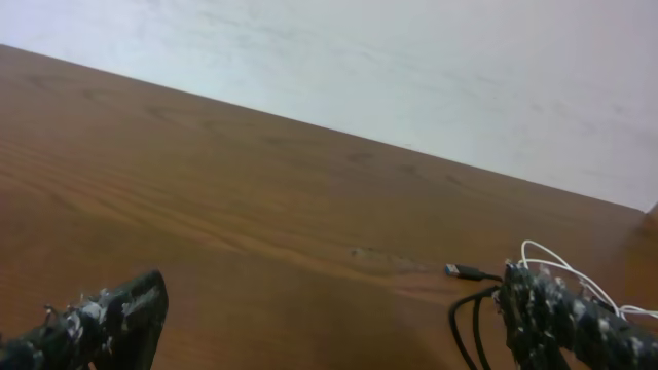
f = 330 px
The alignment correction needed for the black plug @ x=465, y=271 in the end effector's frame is 6 inches right and 7 inches down.
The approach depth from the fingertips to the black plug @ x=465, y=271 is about 9 inches.
